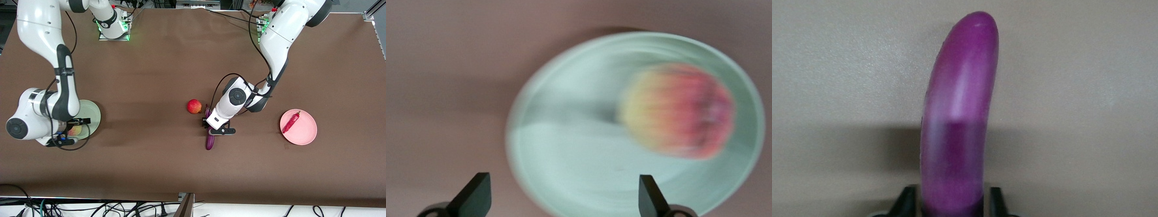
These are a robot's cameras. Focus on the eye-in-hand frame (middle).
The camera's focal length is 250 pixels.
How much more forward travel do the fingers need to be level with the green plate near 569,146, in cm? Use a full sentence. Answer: The gripper's remaining advance to be level with the green plate near 569,146 is 9.1 centimeters.
